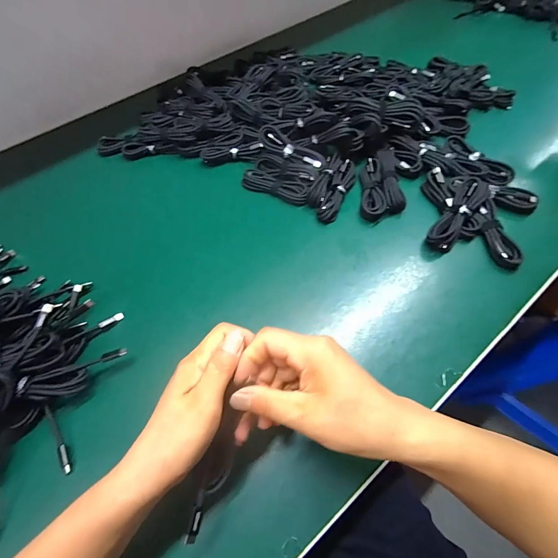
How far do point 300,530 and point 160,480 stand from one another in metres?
0.143

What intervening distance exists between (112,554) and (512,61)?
111.9 cm

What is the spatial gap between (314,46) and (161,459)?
3.332 feet

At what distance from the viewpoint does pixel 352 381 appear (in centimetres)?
19.6

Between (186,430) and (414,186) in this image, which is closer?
(186,430)

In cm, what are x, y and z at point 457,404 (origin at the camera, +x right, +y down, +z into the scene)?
(56.9, 40.0, 94.5)

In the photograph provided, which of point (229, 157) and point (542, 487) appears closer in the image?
point (542, 487)

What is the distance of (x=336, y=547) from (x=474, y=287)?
32.8 centimetres

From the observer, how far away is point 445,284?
0.367 metres

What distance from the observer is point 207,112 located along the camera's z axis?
532 mm

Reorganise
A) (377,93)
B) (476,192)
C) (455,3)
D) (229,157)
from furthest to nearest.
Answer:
(455,3), (377,93), (229,157), (476,192)

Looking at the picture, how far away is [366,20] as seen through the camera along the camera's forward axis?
0.804m

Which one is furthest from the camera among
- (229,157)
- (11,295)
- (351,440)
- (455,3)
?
(455,3)

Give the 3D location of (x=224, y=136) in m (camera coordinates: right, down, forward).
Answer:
(-0.094, -0.247, 0.513)

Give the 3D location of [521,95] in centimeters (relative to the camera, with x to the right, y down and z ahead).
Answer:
(60.0, -45.2, 73.2)

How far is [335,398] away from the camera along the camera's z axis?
7.60 inches

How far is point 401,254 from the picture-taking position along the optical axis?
1.302ft

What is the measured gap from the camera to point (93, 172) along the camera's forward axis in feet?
1.740

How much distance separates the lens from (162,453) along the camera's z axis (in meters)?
0.191

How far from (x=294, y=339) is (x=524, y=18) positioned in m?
0.989

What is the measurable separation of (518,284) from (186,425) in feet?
1.289

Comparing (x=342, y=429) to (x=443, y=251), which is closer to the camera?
(x=342, y=429)

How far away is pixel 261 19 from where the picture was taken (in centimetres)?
77.6
